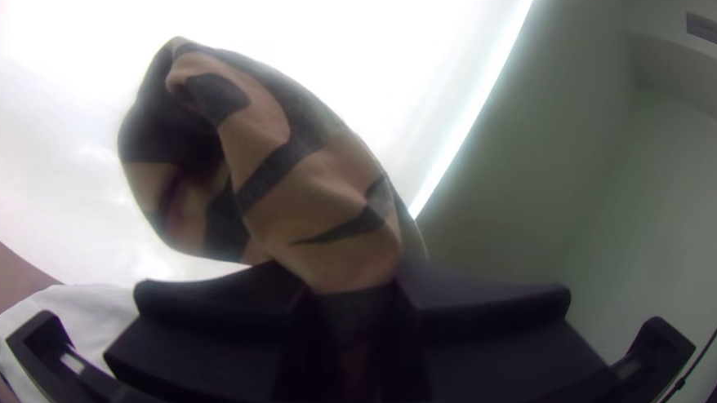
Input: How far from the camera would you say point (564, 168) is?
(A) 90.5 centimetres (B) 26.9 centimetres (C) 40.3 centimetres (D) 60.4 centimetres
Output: C
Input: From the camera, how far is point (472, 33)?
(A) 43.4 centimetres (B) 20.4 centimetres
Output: A
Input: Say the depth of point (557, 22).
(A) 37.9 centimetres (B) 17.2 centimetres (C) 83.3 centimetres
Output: A
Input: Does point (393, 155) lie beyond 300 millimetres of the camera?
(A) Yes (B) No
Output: A
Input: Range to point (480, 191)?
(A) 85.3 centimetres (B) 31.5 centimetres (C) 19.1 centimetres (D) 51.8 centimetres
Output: D
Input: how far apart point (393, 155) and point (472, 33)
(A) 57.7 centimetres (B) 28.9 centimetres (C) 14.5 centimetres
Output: B
